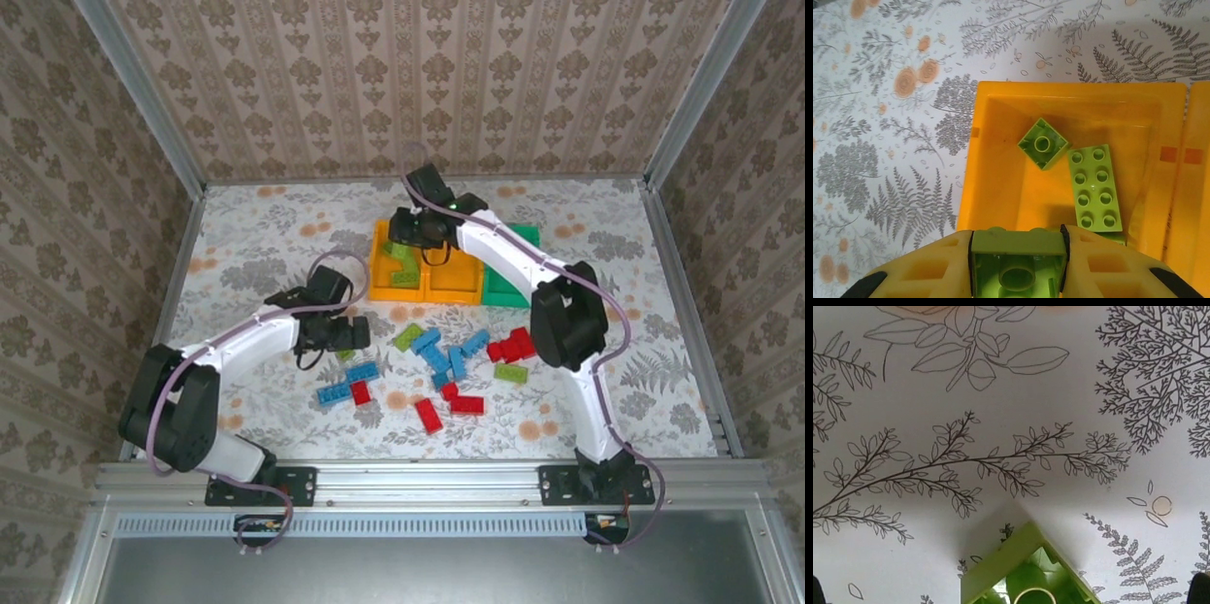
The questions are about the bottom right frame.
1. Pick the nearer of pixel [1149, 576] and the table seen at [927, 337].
the table seen at [927, 337]
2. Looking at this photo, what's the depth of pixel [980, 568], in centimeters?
12.6 cm
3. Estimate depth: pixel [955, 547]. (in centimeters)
12.9 cm
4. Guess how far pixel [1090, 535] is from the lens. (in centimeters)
13.5 cm
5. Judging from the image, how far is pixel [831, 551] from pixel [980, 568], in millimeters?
50 mm
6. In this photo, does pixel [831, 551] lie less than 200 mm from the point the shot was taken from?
yes
